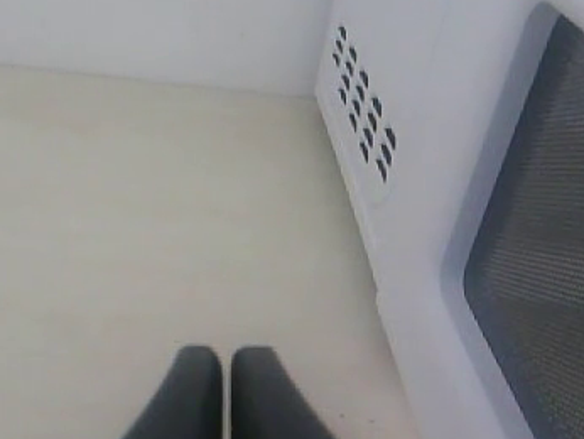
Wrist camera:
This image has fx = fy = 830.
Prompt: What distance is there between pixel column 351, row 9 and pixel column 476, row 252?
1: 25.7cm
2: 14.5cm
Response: 1

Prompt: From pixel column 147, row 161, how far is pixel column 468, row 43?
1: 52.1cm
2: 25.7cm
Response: 2

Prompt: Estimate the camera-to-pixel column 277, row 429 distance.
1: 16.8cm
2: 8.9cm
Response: 2

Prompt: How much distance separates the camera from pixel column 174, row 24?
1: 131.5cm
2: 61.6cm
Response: 2

